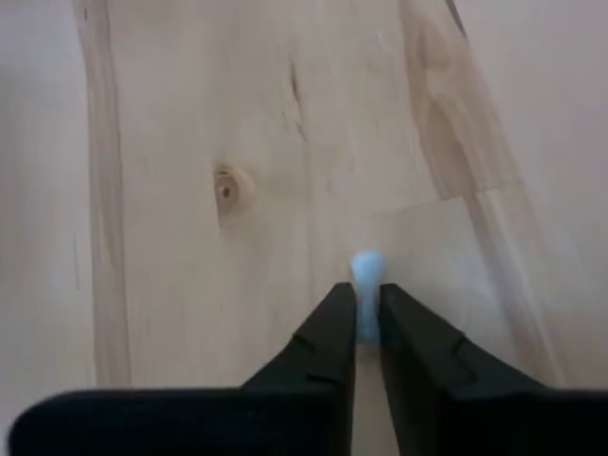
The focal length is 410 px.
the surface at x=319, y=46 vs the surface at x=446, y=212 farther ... The surface at x=319, y=46
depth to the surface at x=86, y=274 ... 13 centimetres
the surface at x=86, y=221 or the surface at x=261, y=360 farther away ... The surface at x=86, y=221
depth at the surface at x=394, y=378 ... 8 centimetres
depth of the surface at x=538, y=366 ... 9 centimetres
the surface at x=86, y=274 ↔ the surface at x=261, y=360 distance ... 6 centimetres
